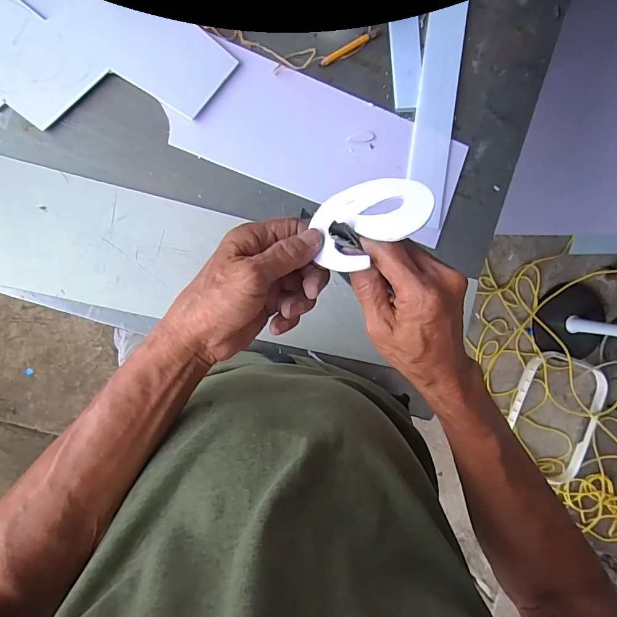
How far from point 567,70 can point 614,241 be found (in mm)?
622

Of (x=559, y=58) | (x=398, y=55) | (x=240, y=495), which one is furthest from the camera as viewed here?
(x=559, y=58)

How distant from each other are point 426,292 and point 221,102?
14.12 inches

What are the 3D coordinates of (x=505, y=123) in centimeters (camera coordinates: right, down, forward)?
(26.1, -24.5, 52.4)

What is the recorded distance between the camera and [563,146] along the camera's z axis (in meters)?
1.464

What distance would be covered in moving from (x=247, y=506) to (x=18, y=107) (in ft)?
1.585

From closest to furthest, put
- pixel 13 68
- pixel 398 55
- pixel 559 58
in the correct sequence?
pixel 13 68 → pixel 398 55 → pixel 559 58

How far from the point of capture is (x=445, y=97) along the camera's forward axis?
0.509 meters

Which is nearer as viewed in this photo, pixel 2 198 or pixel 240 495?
pixel 240 495

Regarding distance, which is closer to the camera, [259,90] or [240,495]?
[240,495]

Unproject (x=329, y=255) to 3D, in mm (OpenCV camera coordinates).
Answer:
(15, -39, 287)

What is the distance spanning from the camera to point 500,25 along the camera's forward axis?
51.8 centimetres

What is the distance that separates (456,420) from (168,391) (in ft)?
0.709

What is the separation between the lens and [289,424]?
0.285 metres

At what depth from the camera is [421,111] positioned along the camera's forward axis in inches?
19.90

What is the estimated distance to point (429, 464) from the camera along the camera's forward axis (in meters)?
0.412

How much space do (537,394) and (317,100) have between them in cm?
136.1

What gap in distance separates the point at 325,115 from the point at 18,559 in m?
0.500

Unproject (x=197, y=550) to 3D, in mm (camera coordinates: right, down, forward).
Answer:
(-62, 135, 221)

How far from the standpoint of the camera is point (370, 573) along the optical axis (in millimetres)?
219

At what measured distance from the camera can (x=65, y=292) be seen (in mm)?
451

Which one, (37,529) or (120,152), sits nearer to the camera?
(37,529)

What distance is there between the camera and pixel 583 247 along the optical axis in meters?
1.509
